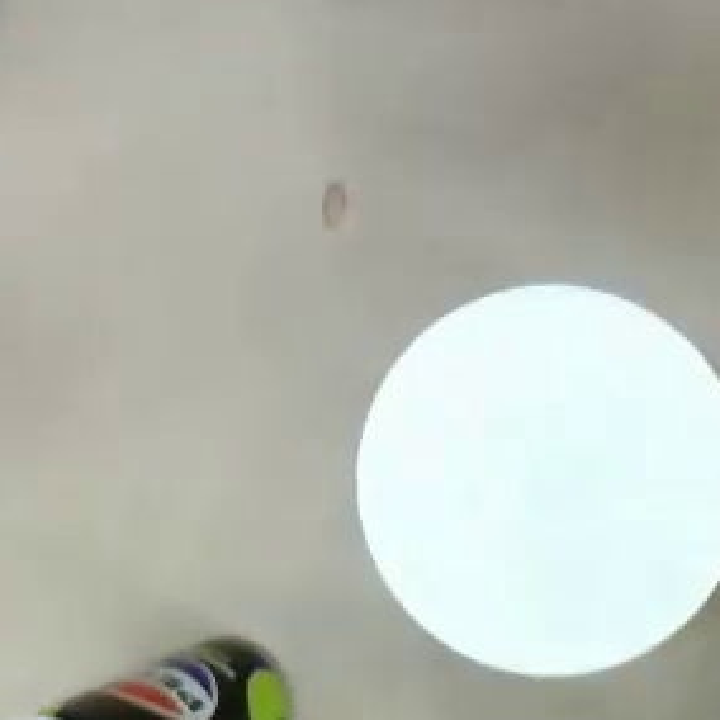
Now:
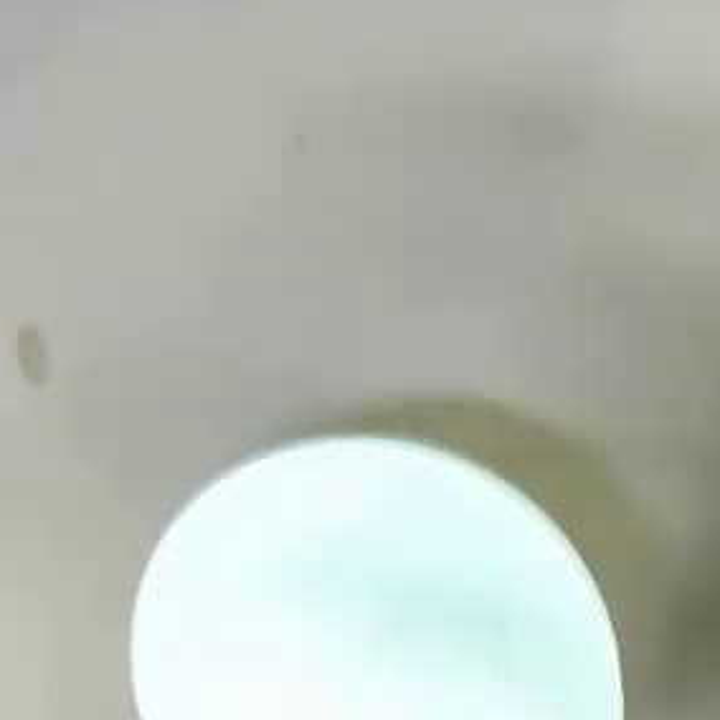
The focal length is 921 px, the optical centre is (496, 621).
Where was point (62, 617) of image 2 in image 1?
[271, 409]
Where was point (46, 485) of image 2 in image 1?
[304, 302]
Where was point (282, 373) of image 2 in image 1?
[531, 274]
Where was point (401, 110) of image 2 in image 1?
[675, 125]
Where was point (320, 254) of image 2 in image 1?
[588, 201]
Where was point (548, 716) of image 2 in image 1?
[679, 533]
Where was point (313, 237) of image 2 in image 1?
[586, 188]
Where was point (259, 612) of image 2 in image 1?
[491, 398]
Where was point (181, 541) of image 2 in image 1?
[450, 331]
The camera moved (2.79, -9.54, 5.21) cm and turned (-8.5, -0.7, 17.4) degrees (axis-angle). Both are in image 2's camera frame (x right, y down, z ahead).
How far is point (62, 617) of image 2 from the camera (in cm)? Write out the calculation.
In image 1: (271, 409)
Lens distortion: too large to triangulate
Depth by eye ~ 26.2 cm
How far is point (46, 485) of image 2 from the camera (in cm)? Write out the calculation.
In image 1: (304, 302)
Lens distortion: too large to triangulate
Depth by eye ~ 24.7 cm
